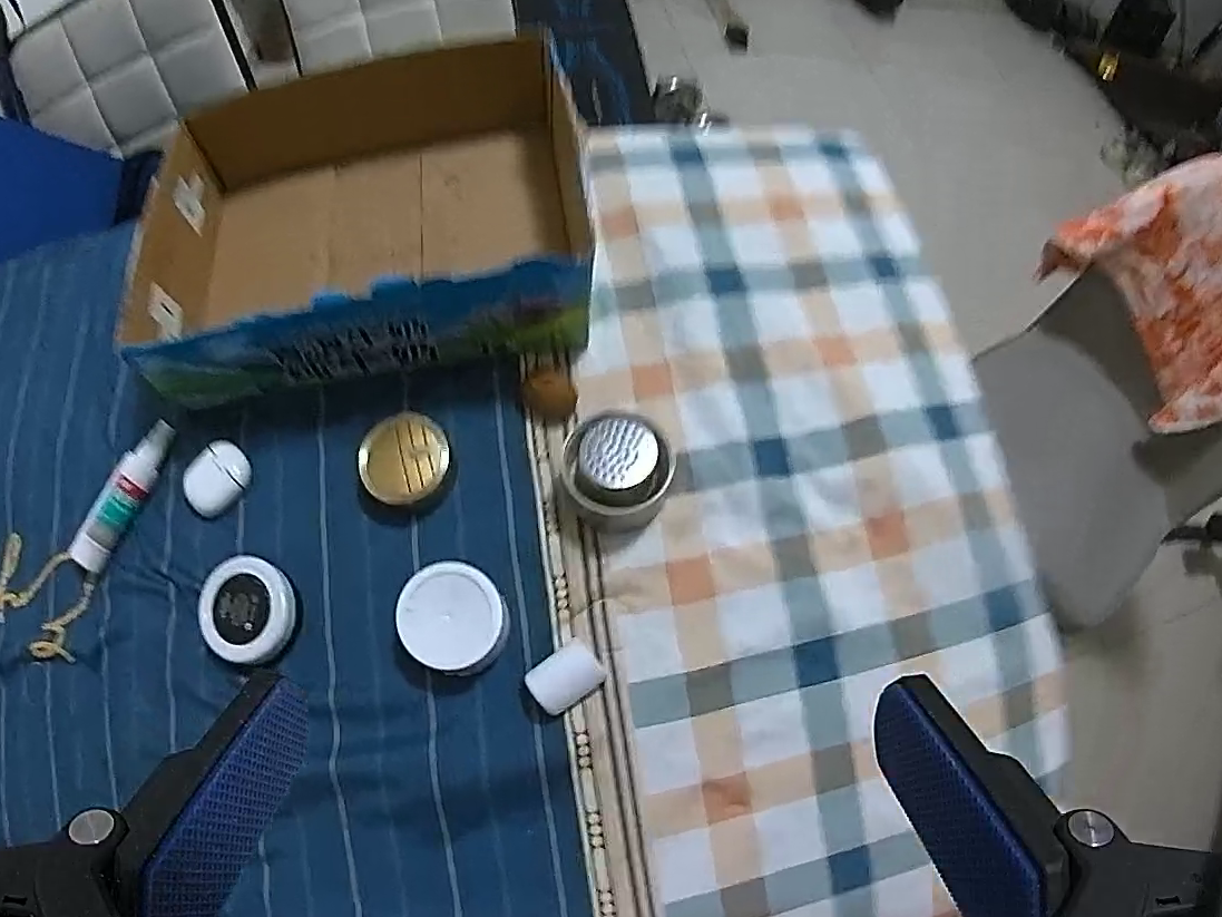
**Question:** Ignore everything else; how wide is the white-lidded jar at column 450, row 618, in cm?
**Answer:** 7.0 cm.

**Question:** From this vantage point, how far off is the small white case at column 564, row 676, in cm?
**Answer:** 39.8 cm.

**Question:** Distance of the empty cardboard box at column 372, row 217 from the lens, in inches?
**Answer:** 21.1 in.

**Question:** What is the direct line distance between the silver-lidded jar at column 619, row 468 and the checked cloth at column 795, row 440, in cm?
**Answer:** 13.8 cm.

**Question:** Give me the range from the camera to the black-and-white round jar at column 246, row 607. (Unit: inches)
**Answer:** 16.2 in.

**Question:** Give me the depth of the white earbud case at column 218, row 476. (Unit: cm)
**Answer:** 44.8 cm.

